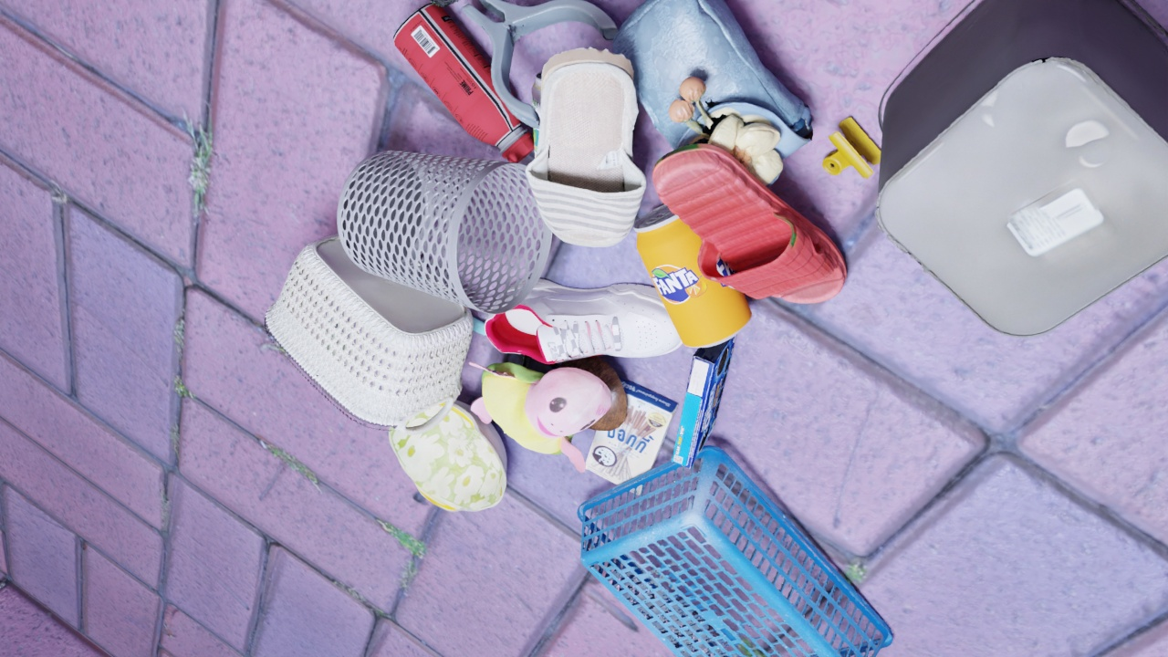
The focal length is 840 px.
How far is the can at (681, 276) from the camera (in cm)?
85.7
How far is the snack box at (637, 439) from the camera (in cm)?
104.3
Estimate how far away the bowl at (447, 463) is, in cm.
116.1
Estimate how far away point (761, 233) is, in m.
0.74
